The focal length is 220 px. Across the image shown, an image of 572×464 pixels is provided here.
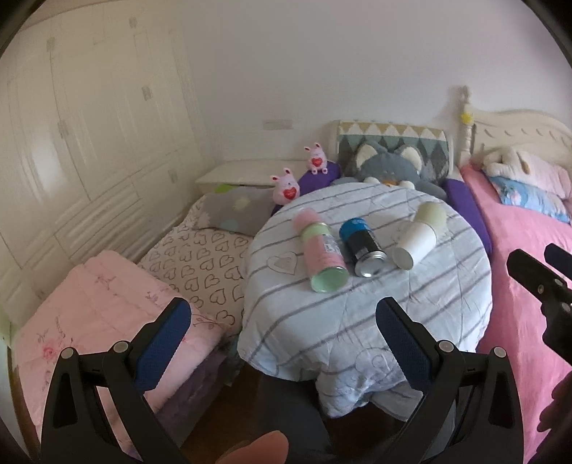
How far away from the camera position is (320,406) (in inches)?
15.27

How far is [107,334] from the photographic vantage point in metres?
0.516

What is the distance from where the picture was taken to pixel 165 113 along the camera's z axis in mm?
1592

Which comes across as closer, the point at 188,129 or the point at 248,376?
the point at 248,376

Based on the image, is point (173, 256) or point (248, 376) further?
point (173, 256)

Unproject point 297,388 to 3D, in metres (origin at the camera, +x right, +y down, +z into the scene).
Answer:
(0.028, 0.359, 0.420)

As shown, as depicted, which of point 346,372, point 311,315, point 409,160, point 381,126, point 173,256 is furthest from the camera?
point 173,256

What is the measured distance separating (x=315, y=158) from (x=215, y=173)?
100.3cm

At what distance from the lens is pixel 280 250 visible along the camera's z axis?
48.5cm

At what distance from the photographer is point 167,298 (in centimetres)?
74.6

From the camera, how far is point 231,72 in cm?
139.1

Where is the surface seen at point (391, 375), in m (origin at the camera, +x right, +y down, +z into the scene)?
(0.167, 0.224, 0.267)

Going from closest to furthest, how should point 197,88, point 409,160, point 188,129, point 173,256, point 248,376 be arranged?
point 248,376 → point 409,160 → point 173,256 → point 197,88 → point 188,129

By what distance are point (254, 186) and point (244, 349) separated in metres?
1.168

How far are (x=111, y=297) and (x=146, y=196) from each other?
1226 millimetres

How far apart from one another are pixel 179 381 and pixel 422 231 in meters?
0.764

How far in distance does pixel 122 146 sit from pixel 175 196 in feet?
2.378

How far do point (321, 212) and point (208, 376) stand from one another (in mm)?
673

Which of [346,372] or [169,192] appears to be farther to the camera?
[169,192]

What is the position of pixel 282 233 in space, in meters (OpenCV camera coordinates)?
(-0.008, 0.004, 0.534)

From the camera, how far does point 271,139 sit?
64.67 inches

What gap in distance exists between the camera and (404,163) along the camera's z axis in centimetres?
98.3

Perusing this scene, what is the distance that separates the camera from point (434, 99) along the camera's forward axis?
929 millimetres
